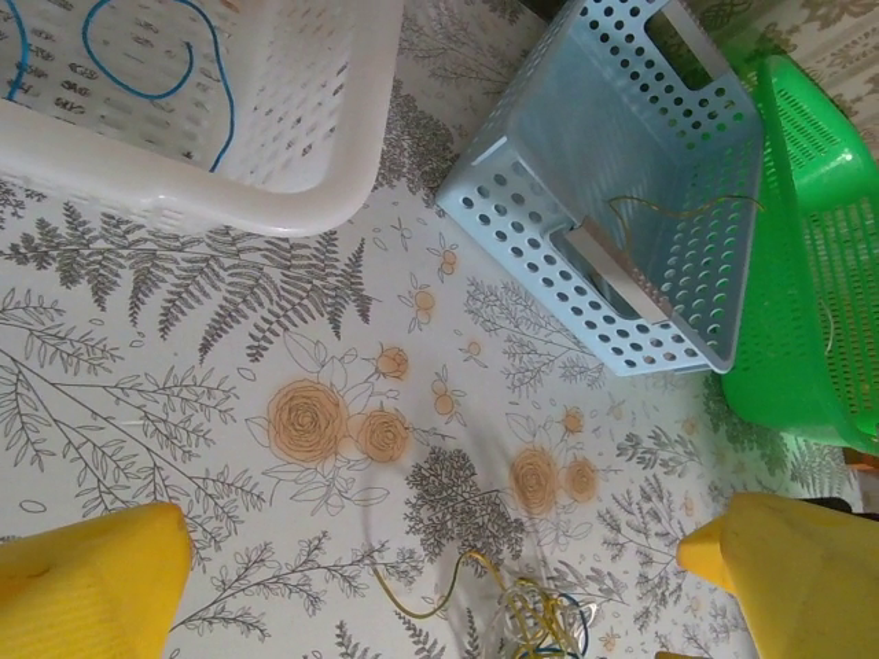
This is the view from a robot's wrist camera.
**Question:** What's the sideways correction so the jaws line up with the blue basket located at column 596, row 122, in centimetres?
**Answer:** 13.0 cm right.

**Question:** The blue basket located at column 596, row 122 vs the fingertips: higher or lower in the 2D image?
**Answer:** Higher.

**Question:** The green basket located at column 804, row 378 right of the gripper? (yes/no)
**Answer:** Yes.

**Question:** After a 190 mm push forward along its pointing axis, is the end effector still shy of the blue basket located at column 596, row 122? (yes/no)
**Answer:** Yes.

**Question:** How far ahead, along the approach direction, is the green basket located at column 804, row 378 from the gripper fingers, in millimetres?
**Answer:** 270 mm.

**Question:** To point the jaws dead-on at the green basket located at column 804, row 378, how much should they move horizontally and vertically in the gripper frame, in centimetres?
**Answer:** 26.4 cm right, then 13.2 cm down.

